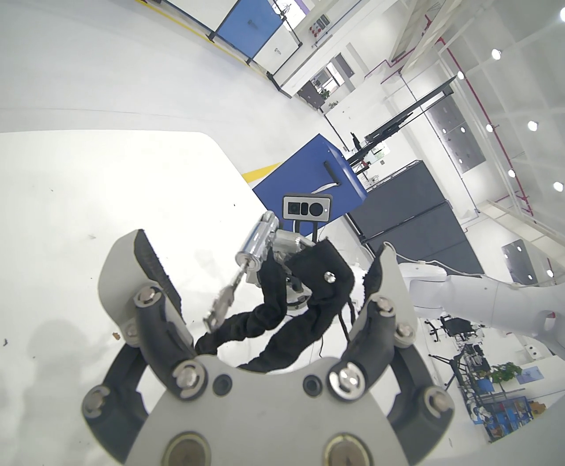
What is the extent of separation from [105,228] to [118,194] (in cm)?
7.0

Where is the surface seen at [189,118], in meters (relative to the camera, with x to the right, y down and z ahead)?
(-0.692, -1.015, 1.780)

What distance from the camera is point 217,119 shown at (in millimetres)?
2159

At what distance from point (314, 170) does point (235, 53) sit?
14.755ft

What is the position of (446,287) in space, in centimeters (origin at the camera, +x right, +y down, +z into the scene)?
(33.7, 9.9, 38.9)

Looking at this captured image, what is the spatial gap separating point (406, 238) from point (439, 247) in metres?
0.563

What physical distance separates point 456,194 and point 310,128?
3899mm

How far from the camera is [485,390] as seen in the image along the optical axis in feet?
12.738

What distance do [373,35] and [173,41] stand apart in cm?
514.7

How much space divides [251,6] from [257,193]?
13.208 ft

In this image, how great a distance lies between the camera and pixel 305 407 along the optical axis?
0.171 feet

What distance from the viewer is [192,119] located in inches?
70.79

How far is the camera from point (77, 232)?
266 millimetres

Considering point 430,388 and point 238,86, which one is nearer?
point 430,388

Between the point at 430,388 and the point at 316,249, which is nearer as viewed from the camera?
the point at 430,388

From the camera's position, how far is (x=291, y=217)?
0.951 ft

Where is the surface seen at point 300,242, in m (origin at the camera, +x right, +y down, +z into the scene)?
(0.021, 0.004, 0.148)

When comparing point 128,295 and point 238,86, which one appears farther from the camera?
point 238,86

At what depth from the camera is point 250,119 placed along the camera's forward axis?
2.872 m

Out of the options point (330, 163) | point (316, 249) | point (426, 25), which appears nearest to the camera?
point (316, 249)

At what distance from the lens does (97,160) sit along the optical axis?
33.4 cm

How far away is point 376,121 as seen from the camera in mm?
5367

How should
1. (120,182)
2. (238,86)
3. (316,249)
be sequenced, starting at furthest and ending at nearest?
(238,86) > (120,182) > (316,249)
